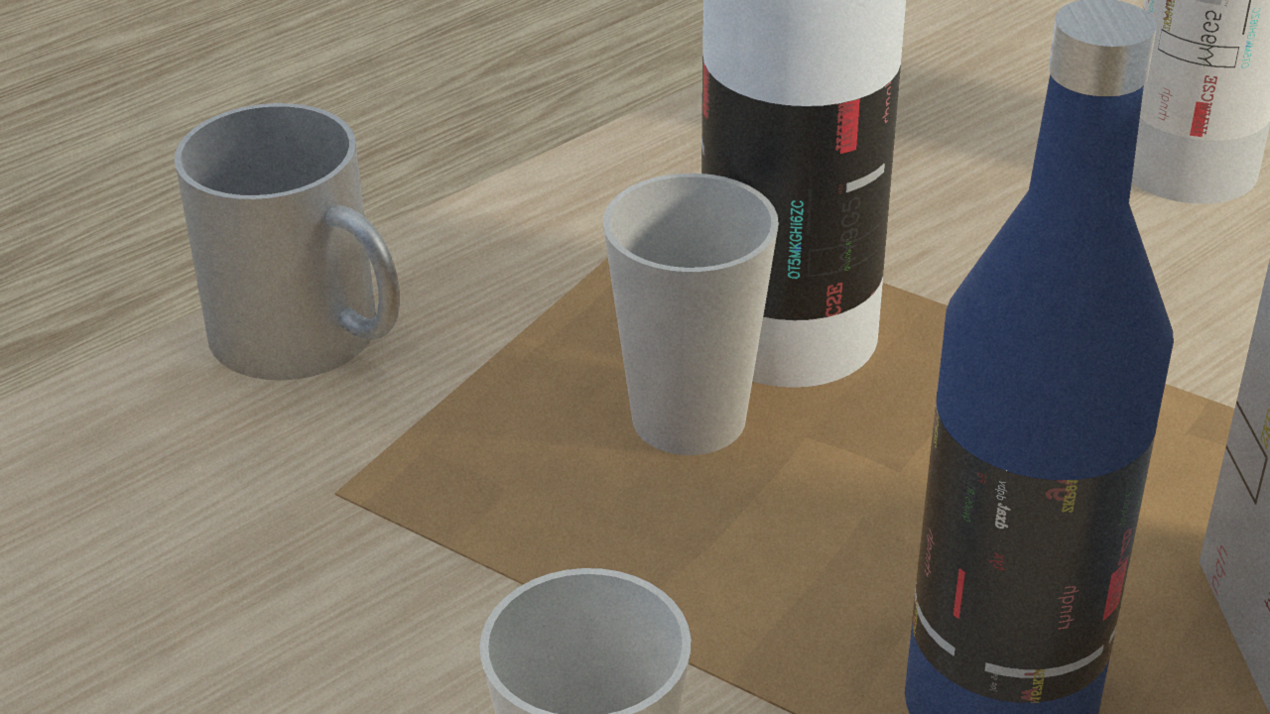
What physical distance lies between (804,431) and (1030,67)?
0.372 metres

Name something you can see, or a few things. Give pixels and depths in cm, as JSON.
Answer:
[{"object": "cup", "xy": [690, 309], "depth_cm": 82.7}]

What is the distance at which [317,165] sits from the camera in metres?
0.953

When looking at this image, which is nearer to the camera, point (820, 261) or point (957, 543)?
point (957, 543)

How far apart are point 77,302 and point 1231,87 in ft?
4.519

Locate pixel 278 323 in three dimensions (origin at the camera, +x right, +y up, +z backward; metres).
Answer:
(-0.168, 0.016, -0.917)

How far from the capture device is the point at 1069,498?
25.77 inches

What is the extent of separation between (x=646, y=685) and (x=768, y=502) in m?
0.166

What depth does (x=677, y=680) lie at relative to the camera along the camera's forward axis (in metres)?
0.662

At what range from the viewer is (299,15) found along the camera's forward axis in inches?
100.06

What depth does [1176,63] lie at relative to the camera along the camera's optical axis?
1.007m

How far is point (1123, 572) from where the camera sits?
2.294 ft

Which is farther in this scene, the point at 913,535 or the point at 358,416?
the point at 358,416

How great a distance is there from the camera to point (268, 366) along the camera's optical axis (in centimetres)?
93.3

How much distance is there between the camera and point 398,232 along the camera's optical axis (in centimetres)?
103.6

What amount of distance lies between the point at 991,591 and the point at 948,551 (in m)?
0.021

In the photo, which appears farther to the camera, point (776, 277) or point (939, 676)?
point (776, 277)

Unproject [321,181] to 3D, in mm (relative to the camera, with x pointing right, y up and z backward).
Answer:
(-142, 80, -884)
